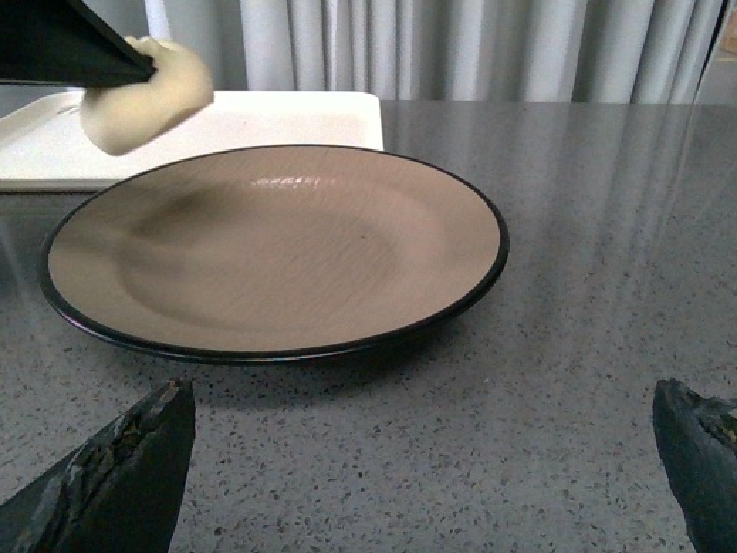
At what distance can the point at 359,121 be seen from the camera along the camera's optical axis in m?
0.597

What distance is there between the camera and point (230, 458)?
0.217 m

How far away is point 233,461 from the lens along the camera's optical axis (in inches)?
8.50

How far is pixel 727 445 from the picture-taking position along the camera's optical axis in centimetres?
8.1

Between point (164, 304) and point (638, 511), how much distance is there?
0.218 meters

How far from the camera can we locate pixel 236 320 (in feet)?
0.888

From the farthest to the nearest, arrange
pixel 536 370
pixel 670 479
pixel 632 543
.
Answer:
pixel 536 370 → pixel 632 543 → pixel 670 479

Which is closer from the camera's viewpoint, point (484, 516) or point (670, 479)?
point (670, 479)

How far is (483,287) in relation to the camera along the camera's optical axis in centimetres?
23.3

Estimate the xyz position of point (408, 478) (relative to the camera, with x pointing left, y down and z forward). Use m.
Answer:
(-0.015, 0.075, 0.210)

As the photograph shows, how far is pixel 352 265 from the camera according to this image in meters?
0.307

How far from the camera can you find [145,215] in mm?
311

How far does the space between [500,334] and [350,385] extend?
84mm

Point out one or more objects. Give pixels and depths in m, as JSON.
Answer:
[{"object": "plate", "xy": [281, 248], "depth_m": 0.321}, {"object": "bun", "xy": [145, 94], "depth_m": 0.250}]

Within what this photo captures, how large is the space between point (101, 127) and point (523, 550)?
0.794 ft

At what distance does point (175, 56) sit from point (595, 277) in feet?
0.850

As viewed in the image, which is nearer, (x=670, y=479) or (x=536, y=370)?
(x=670, y=479)

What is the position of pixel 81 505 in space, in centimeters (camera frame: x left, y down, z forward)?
(3.4, 2.7, 6.7)
